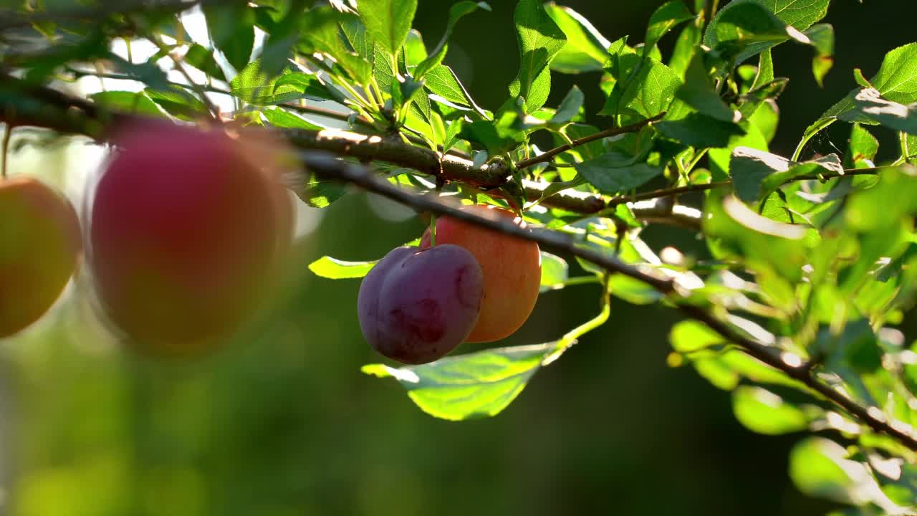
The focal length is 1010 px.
Please, the length of the green leaf at (468, 381)? I need it in mm. Answer: Approximately 60 mm.
How far should the jaws open to grab the purple plum? I need it in mm. Answer: Approximately 33 mm.
What distance is the green leaf at (468, 381) from the camera at? I need it in mm. Answer: Approximately 347 mm.
Range to the plum tree branch at (584, 141)? I need it in mm. Answer: Approximately 296 mm.
